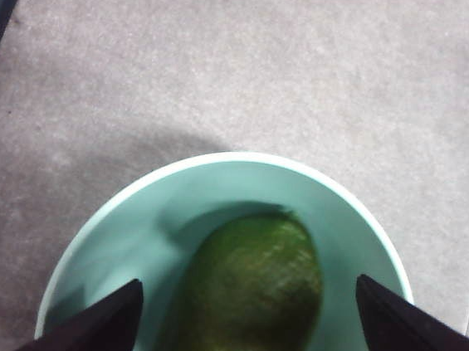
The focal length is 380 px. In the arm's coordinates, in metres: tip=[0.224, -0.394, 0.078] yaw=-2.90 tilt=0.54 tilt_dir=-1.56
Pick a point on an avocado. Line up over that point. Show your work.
Avocado: pixel (245, 305)
Where the gripper would land: (253, 287)
Error right in the picture ≈ -0.003 m
Error up in the picture ≈ -0.007 m
Picture right, in the arm's axes = (cos(yaw), sin(yaw)) = (cos(-2.90), sin(-2.90)) = (-0.971, -0.239)
Picture up, in the arm's axes = (-sin(yaw), cos(yaw)) = (0.239, -0.971)
Move = error right × picture right + error up × picture up = -0.003 × (-0.971, -0.239) + (-0.007) × (0.239, -0.971) = (0.001, 0.008) m
Target = tip + move = (0.224, -0.394) + (0.001, 0.008) = (0.225, -0.386) m
Distance to move = √(0.001² + 0.008²) = 0.008 m
Lined up before the move (within 0.02 m)? 0.008 < 0.02, so yes
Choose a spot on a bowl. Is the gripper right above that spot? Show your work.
Bowl: pixel (144, 221)
Where the gripper would land: (253, 287)
Error right in the picture ≈ -0.038 m
Error up in the picture ≈ 0.024 m
Picture right, in the arm's axes = (cos(yaw), sin(yaw)) = (cos(-2.90), sin(-2.90)) = (-0.971, -0.239)
Picture up, in the arm's axes = (-sin(yaw), cos(yaw)) = (0.239, -0.971)
Move = error right × picture right + error up × picture up = -0.038 × (-0.971, -0.239) + 0.024 × (0.239, -0.971) = (0.043, -0.014) m
Target = tip + move = (0.224, -0.394) + (0.043, -0.014) = (0.267, -0.408) m
Distance to move = √(0.043² + (-0.014)²) = 0.045 m
Lined up (within 0.02 m)? 0.045 ≥ 0.02, so no
